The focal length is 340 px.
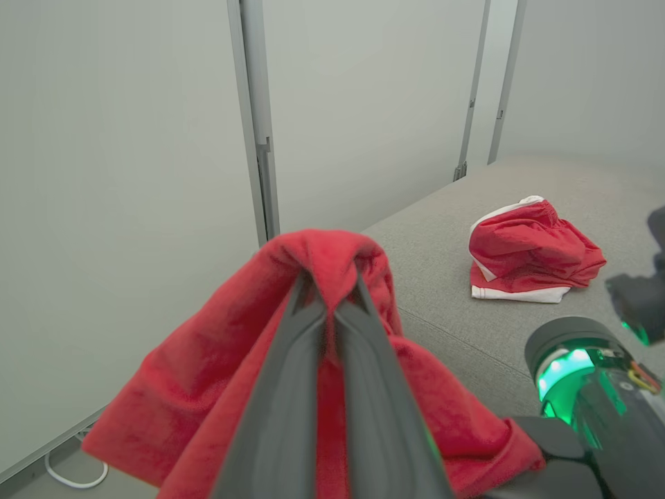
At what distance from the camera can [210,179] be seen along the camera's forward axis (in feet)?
2.196

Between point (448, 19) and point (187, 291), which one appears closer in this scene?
point (187, 291)

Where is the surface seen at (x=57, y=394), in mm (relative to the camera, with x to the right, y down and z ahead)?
(-482, 254, 586)

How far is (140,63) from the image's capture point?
50.8cm

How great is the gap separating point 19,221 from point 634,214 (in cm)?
110.2

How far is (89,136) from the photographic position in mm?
494

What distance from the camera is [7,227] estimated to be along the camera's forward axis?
458 millimetres

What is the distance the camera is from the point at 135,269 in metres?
0.618

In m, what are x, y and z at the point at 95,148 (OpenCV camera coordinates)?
(-0.361, -0.154, 0.506)

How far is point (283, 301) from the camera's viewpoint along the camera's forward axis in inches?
3.73

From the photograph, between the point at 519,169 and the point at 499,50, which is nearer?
the point at 519,169

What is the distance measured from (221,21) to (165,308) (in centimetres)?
55.6

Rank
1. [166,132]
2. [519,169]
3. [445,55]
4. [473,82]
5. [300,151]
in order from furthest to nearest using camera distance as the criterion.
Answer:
1. [473,82]
2. [445,55]
3. [519,169]
4. [300,151]
5. [166,132]

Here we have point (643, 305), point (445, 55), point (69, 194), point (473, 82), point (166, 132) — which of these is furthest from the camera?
point (473, 82)

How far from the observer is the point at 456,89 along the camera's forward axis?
125.5 cm

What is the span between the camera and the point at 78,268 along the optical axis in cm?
54.5

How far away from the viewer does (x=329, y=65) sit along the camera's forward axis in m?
0.779

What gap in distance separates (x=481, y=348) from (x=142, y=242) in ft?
1.899

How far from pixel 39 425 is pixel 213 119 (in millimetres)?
627

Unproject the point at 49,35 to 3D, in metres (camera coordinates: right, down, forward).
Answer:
(-0.370, -0.279, 0.417)

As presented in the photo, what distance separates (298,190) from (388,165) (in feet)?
1.297

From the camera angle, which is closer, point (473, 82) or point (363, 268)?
point (363, 268)

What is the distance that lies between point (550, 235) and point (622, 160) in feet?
3.200
